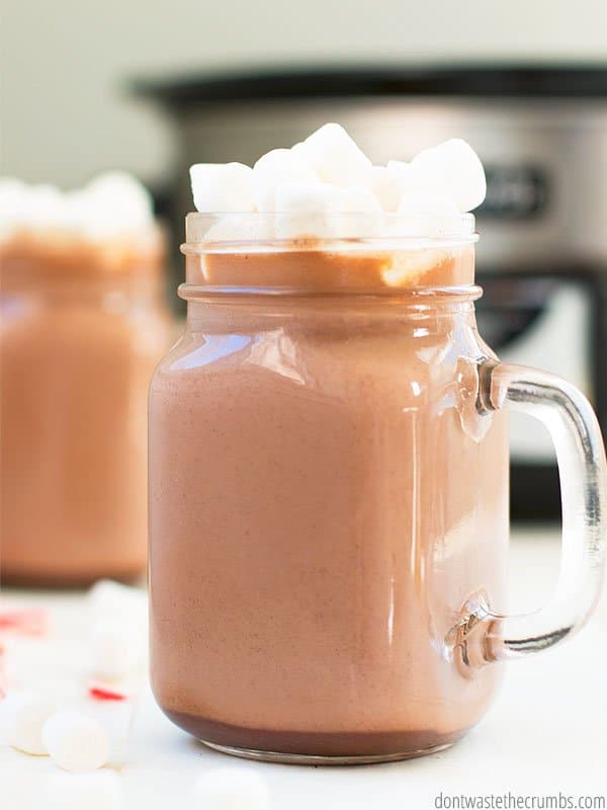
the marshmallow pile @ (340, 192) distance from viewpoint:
0.472 m.
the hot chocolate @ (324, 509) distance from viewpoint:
0.468 m.
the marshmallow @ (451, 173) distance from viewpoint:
0.489 m.
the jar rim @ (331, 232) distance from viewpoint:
0.472 m.
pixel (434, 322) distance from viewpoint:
0.485 m.
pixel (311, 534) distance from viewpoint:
0.469 m.
